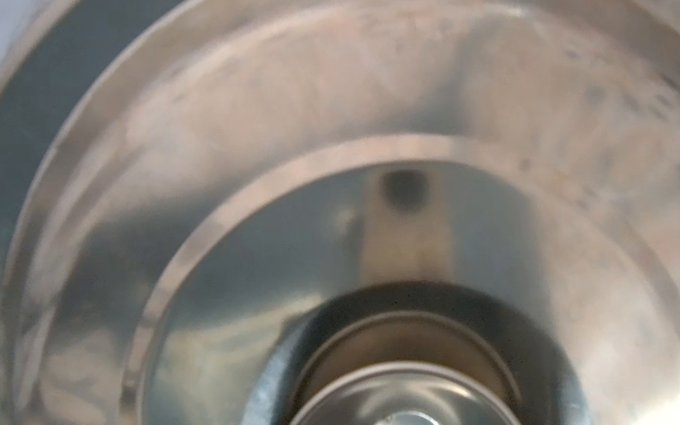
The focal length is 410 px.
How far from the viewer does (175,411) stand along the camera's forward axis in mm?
115

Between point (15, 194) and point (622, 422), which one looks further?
point (15, 194)

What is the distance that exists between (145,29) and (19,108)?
38 millimetres

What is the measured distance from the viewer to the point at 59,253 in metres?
0.123

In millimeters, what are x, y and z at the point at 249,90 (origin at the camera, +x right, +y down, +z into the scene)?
(-21, -28, 110)

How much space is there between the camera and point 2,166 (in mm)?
123

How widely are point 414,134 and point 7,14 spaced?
0.105m

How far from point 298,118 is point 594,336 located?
92 millimetres

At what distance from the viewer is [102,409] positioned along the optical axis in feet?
0.406

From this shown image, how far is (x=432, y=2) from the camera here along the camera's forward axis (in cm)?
10.0

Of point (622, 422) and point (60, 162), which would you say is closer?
point (622, 422)

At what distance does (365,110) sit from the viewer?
0.104 meters

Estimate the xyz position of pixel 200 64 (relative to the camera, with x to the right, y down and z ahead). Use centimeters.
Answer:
(-3.3, -3.4, 11.2)

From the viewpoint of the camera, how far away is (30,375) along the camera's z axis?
0.415ft

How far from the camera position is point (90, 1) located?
11.6 centimetres

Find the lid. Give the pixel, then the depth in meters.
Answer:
[402, 81], 0.102 meters

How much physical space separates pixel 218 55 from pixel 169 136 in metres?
0.023
